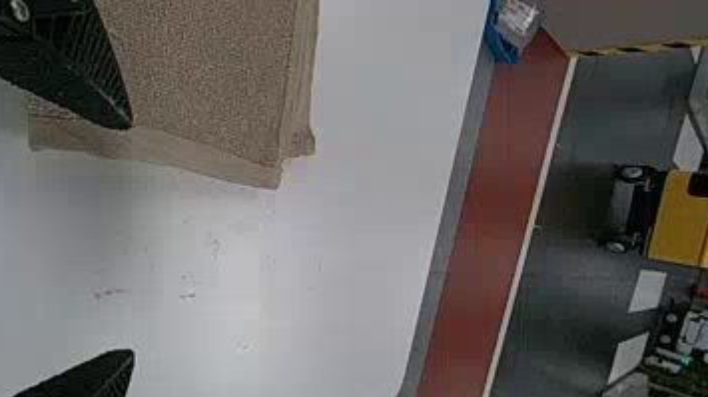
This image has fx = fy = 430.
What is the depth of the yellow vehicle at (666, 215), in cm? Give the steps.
Actual size ~ 71.3 cm
Edge pixels: (659, 258), (674, 170)
Apparent size = sqrt((674 - 659)**2 + (258 - 170)**2) = 89 px
Distance from the camera = focal length * actual size / apparent size = 430 * 71.3 / 89 = 344.5 cm
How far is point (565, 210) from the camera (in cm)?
306.5
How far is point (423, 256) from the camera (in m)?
0.438
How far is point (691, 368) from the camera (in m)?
7.036
